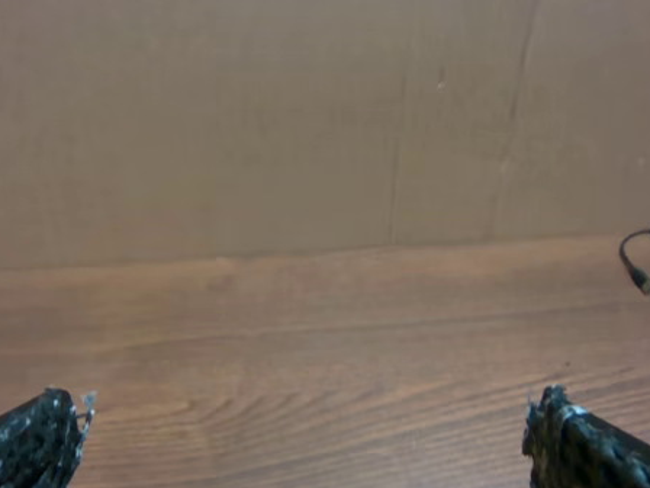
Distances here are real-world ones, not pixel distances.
So how far is the spot at (377, 84) from the spot at (180, 18)? Reply in plain English.
23.6 cm
Between the spot at (109, 269) and the spot at (6, 208), how far is it? Reply in plain English.
They're about 15.0 cm apart.
Work out whether the spot at (180, 18) or the spot at (409, 170) is the more distant one. Reply in plain English.
Probably the spot at (409, 170).
The spot at (375, 448) closer than the spot at (6, 208)? (yes/no)
Yes.
